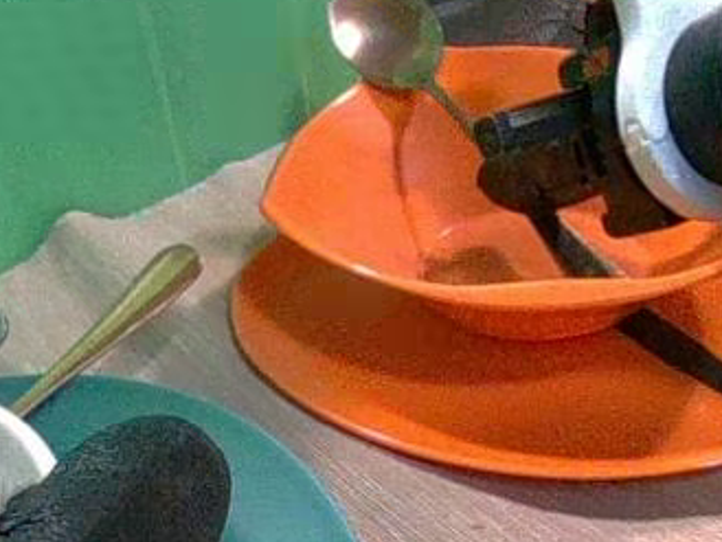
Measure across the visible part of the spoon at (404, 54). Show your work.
Actual size ≈ 3.6 cm
Edges: (387, 89), (429, 9)
Apparent size = √((429 - 387)² + (89 - 9)²) = 90 px
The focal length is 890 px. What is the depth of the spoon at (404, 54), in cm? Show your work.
Distance = focal length × actual size / apparent size = 890 × 3.6 / 90 = 35.6 cm
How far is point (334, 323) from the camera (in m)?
0.311
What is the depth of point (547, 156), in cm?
25.4
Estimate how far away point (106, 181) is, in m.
0.379
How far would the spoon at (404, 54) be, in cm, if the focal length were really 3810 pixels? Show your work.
Distance = focal length × actual size / apparent size = 3810 × 3.6 / 90 = 152.4 cm
